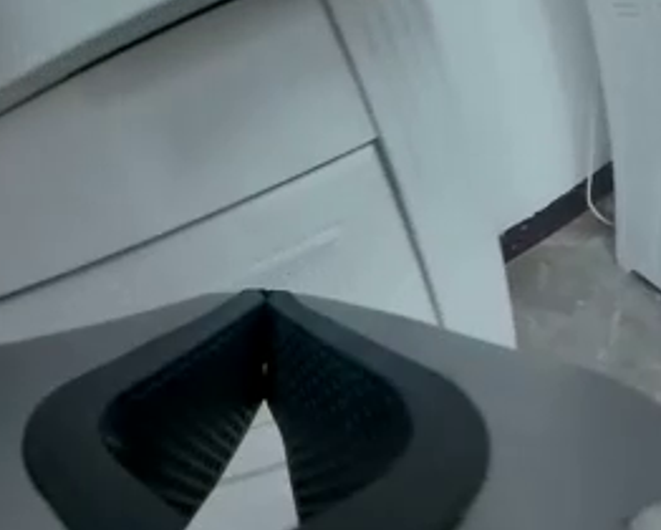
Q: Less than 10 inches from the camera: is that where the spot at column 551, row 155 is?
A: no
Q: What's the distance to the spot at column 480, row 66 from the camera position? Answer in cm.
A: 62.1 centimetres
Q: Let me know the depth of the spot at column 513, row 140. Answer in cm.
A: 72.6 centimetres
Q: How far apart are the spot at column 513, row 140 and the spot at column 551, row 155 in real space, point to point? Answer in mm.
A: 119 millimetres
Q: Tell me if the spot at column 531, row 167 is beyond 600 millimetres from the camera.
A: yes
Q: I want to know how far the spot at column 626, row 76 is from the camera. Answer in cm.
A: 47.8 centimetres
